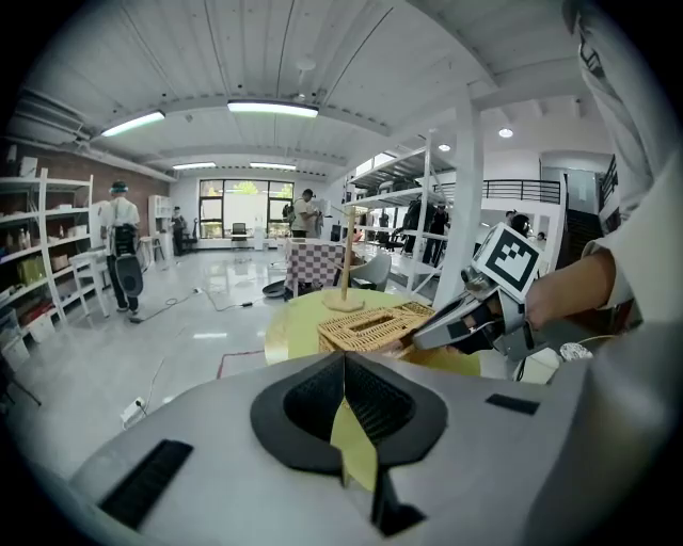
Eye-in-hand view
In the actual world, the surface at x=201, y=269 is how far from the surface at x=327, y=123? 3856 mm
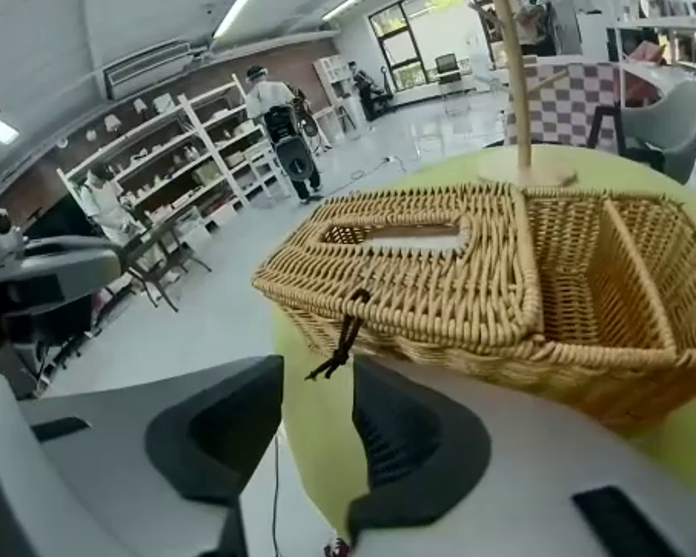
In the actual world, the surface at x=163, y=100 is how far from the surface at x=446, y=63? 5363 mm
